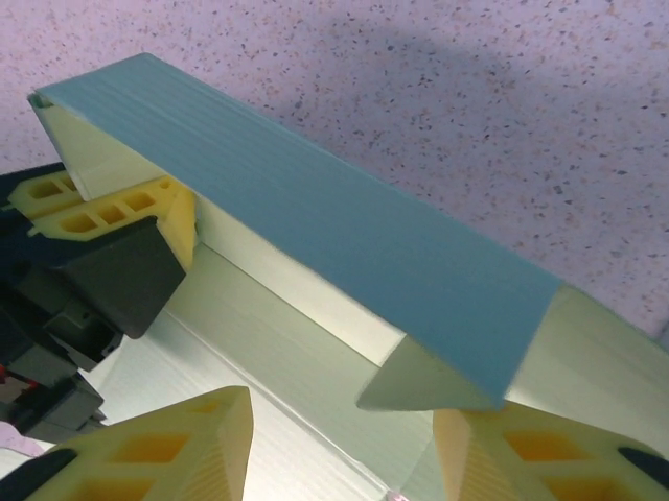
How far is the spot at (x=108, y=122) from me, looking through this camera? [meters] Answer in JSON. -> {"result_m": 0.107}
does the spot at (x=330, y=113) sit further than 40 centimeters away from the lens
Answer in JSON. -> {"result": false}
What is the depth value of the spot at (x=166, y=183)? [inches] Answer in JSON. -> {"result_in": 6.6}
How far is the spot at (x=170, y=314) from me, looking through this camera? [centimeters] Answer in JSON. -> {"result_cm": 19.4}
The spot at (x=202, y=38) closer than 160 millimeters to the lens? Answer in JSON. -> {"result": false}
